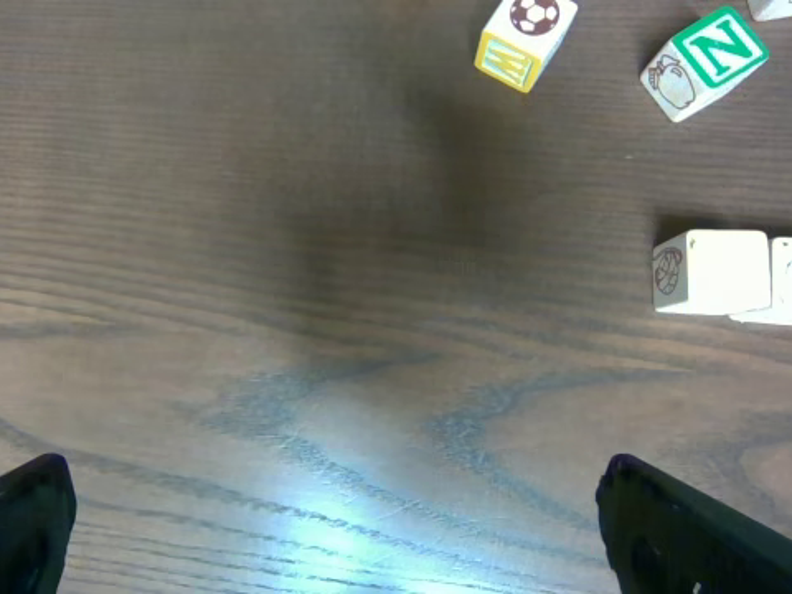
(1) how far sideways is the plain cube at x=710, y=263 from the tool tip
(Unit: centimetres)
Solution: Approximately 15 centimetres right.
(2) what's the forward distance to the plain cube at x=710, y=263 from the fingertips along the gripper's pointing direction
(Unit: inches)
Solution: About 5 inches.
